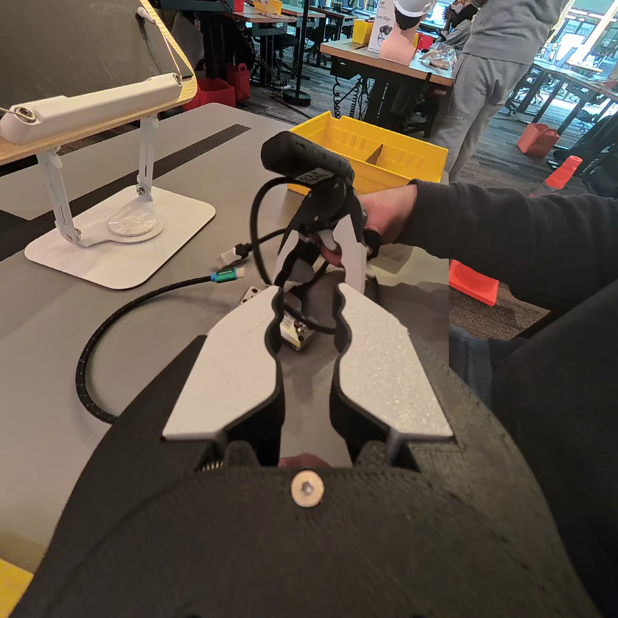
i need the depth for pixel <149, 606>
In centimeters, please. 3.7 centimeters
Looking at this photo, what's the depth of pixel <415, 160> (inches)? 23.2 inches
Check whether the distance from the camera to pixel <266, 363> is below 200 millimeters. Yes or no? yes
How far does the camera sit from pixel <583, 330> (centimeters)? 24.4 centimeters
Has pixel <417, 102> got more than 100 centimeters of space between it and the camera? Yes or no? yes
